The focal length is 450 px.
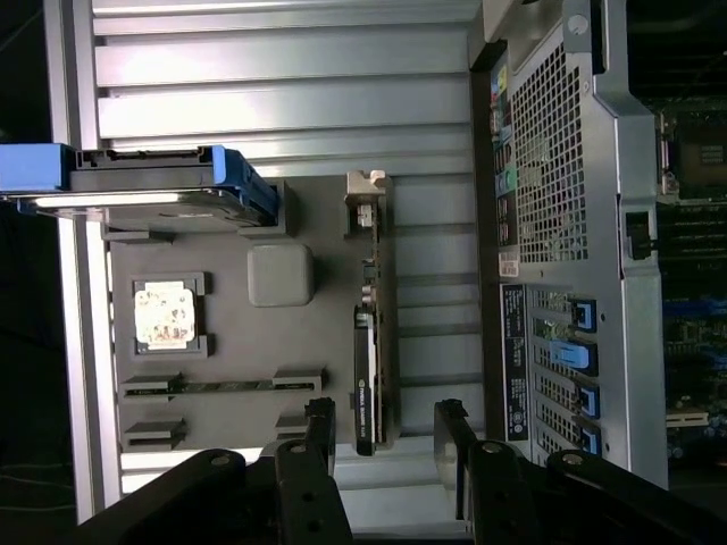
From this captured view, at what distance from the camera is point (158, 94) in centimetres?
34.7

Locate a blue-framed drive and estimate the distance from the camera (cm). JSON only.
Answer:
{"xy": [159, 187], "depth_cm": 19.5}

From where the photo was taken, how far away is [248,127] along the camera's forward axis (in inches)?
13.71

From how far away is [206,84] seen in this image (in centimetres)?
34.7

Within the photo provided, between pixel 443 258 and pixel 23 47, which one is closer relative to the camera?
pixel 443 258

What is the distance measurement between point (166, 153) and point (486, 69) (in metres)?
0.24

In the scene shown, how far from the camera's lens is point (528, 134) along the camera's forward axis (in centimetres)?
27.2

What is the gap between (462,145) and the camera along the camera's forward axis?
13.78 inches

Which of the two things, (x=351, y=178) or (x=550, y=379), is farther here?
(x=550, y=379)

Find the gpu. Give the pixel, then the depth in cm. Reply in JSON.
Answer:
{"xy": [370, 340], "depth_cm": 27.1}

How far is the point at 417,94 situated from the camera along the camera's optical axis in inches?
13.72

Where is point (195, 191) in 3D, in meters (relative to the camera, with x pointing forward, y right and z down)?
(0.195, -0.073, -0.038)

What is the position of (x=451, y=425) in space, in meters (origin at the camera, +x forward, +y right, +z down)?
(0.126, 0.025, 0.042)

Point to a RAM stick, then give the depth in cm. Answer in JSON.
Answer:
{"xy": [223, 386], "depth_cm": 33.0}

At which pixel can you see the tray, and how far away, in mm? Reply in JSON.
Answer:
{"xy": [227, 340], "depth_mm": 343}

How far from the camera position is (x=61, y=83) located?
0.35m

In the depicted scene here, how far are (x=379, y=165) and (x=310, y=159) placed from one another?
0.05 meters

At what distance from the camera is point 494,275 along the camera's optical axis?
1.103 feet

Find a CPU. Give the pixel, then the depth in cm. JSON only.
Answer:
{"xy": [167, 315], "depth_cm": 32.6}

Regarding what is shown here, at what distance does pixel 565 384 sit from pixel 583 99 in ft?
0.56

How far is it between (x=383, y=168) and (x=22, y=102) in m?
1.27

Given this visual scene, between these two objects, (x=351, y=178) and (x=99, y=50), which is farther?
(x=99, y=50)
